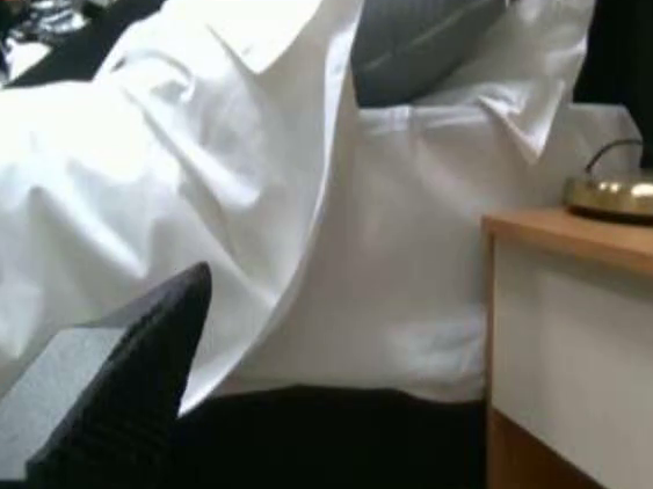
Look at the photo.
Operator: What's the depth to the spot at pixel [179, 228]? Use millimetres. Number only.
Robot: 378
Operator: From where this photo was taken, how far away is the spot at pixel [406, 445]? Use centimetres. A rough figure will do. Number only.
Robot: 57
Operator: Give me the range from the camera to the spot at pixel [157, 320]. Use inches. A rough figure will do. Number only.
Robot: 4
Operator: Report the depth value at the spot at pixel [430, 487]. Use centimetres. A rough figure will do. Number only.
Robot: 60
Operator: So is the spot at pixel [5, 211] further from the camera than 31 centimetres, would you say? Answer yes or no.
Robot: Yes.
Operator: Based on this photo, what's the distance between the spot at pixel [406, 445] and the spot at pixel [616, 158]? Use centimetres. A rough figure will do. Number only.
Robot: 34
